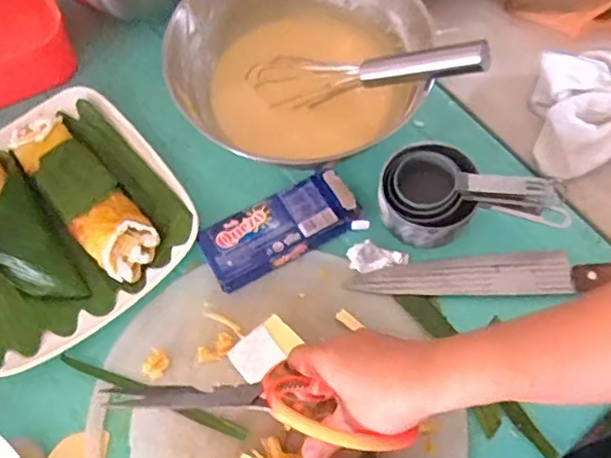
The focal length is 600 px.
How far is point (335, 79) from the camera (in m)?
0.527
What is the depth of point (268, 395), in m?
0.391
